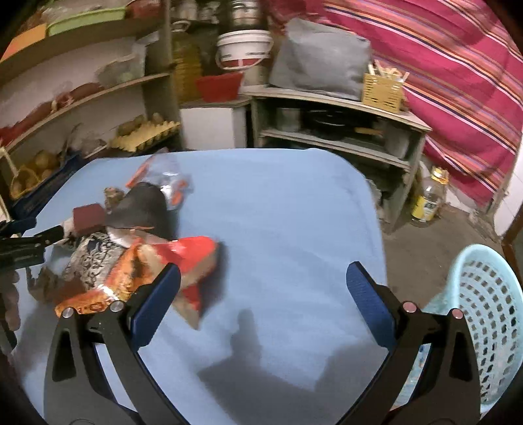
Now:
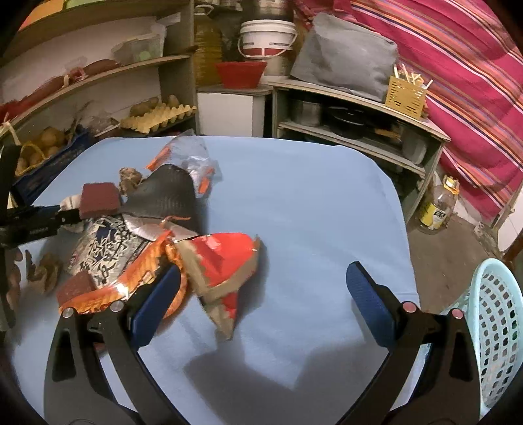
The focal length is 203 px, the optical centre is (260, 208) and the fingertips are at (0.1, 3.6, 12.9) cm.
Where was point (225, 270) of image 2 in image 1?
[182, 266]
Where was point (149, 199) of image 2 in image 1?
[125, 213]
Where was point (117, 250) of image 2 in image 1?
[103, 259]
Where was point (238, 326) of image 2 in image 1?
[203, 317]
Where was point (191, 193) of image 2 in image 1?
[163, 205]
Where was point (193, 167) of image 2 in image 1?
[166, 182]
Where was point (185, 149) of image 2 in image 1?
[159, 166]
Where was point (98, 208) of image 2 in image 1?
[87, 224]
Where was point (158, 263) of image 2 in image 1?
[133, 266]
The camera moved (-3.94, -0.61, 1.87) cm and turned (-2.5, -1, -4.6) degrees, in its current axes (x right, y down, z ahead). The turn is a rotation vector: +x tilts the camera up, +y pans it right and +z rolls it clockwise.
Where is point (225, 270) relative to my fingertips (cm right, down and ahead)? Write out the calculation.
Same point in image 1: (182, 266)
Lens distortion: too large to triangulate
Depth ≈ 12.9 cm
Right of the camera ≈ -2.3 cm
Down from the camera ≈ 4.1 cm
Offset = (right, down, depth) - fingertips = (-2.3, 4.1, 12.9) - (0.1, 3.6, 12.9) = (-2.4, 0.5, 0.0) cm
Is that point where the fingertips would close? maybe
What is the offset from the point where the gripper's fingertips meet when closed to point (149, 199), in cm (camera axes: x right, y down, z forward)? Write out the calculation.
Same point in image 1: (125, 213)
Lens distortion: too large to triangulate
Depth ≈ 17.7 cm
Right of the camera ≈ -10.9 cm
Down from the camera ≈ -0.9 cm
Offset = (right, down, depth) - fingertips = (-10.9, -0.9, 17.7) - (0.1, 3.6, 12.9) = (-11.0, -4.5, 4.8) cm
Is that point where the fingertips would close? no
